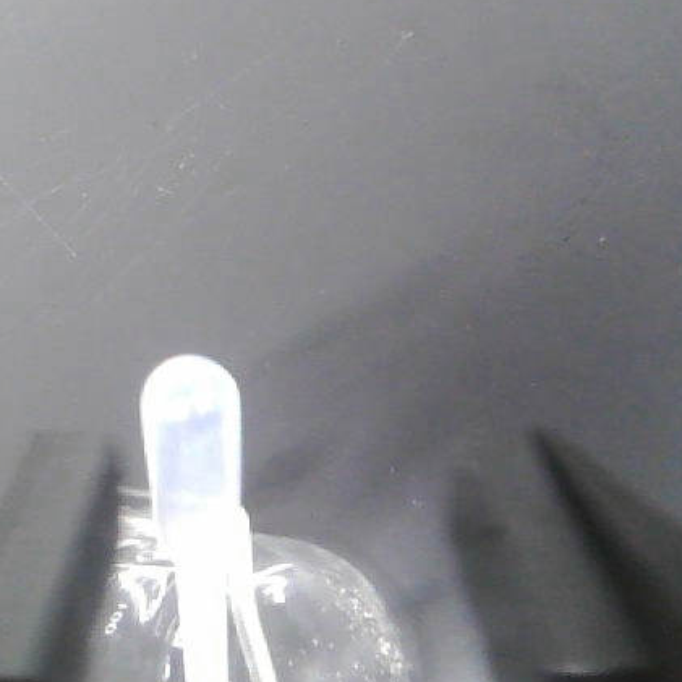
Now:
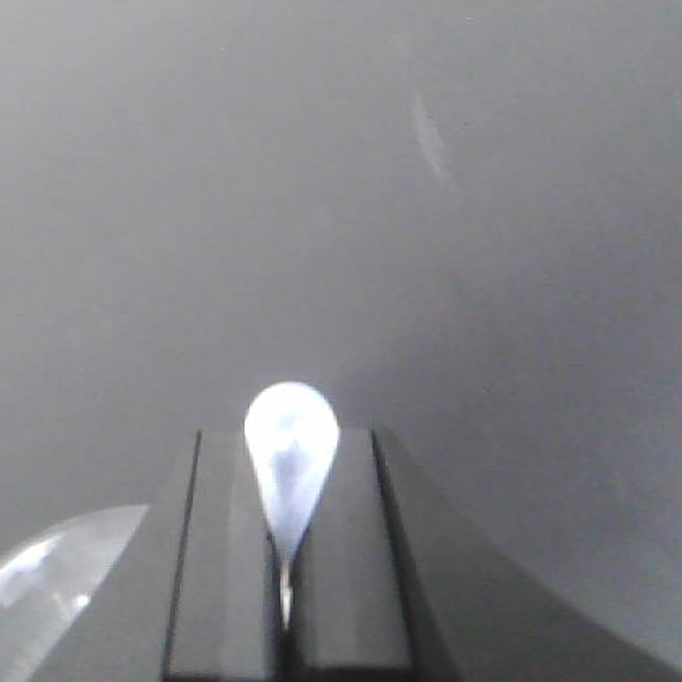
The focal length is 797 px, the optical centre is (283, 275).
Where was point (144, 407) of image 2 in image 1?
[232, 246]
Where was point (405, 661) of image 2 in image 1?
on the gripper
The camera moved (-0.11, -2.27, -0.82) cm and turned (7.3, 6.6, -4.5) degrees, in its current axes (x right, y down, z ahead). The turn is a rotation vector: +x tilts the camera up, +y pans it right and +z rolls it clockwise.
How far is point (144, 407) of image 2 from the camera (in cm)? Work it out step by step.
Same point in image 1: (232, 246)
Lens distortion: small
Without the rotation = (232, 246) rotated by (-7.3, -6.6, 4.5) degrees = (137, 340)
Disparity in y = 340 - 407 = -67 px
Pixels from centre = 340 - 275 = 65 px
Depth = (focal length × move down - pixels from centre × move ahead) / disparity = (797 × (-2.27) - 65 × (-0.82)) / (-67) = (-1809.19 - (-53.3)) / (-67) = -1755.89 / (-67) = 26.2 cm
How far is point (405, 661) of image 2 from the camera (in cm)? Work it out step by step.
Same point in image 1: it moves with the camera, so can't triangulate
Depth ≈ 7.2 cm
